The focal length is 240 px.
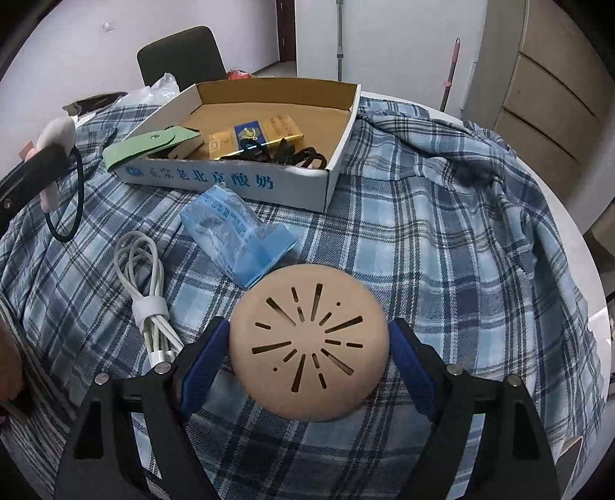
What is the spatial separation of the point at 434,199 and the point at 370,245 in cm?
8.2

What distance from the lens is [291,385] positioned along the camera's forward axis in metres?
0.095

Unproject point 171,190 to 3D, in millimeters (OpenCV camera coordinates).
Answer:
(-127, -63, 191)

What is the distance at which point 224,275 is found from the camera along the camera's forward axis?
144 millimetres

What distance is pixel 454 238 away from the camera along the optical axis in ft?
0.507

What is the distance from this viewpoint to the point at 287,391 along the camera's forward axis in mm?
94

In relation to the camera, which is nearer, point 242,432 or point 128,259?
point 242,432

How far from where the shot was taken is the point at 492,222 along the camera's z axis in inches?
5.88

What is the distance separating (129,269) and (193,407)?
0.113 meters

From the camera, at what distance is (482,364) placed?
0.339 ft

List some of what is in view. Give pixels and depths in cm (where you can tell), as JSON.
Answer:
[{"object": "round table", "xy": [577, 246]}, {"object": "plaid shirt", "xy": [441, 230], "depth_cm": 16.2}]

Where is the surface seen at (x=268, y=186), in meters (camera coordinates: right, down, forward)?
(-0.026, -0.049, 0.157)

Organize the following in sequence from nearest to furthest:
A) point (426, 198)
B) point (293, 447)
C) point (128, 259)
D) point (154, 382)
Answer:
point (154, 382)
point (293, 447)
point (128, 259)
point (426, 198)

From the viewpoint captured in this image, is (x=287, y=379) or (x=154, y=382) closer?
(x=154, y=382)

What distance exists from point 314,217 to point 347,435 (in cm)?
14.1

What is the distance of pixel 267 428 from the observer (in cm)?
9.5

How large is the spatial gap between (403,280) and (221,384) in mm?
120

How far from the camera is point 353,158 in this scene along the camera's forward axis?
0.206 m
